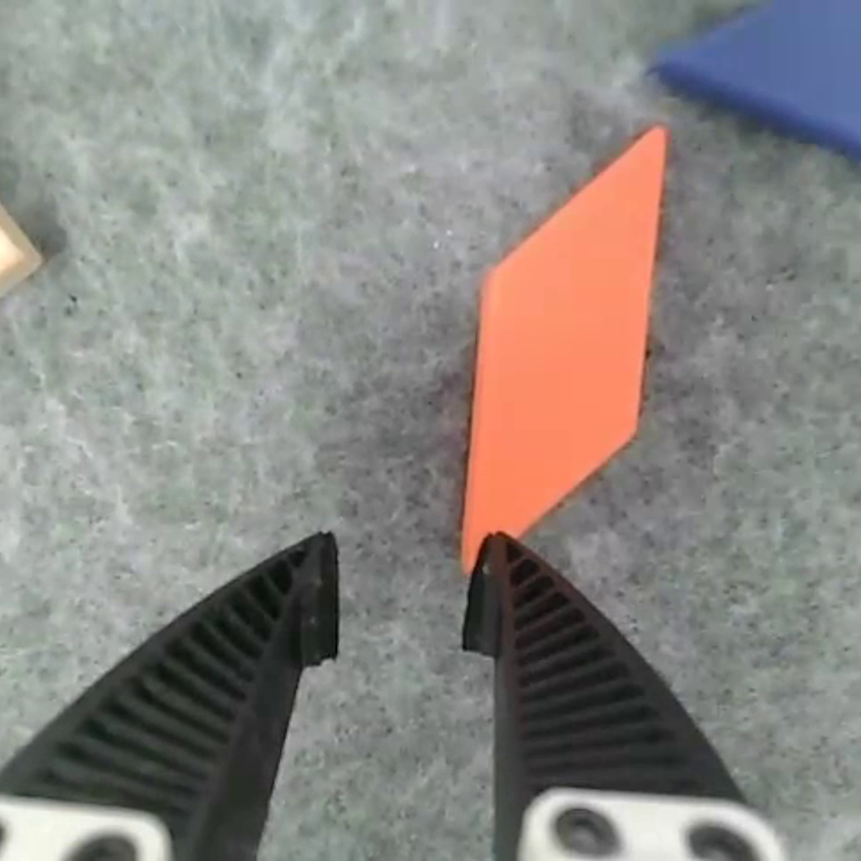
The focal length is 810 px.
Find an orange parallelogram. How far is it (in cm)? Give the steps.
Position in the image: (564, 313)
Edges: (479, 339), (643, 357)
Span in pixels = √((643 − 479)² + (357 − 339)²) = 165 px
Actual span ≈ 2.6 cm
Depth = focal length × actual span / span in pixels = 810 × 2.6 / 165 = 12.8 cm
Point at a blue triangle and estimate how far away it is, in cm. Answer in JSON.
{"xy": [840, 72], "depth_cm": 12.4}
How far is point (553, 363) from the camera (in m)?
0.127
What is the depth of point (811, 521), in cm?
14.0
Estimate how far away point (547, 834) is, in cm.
7.0
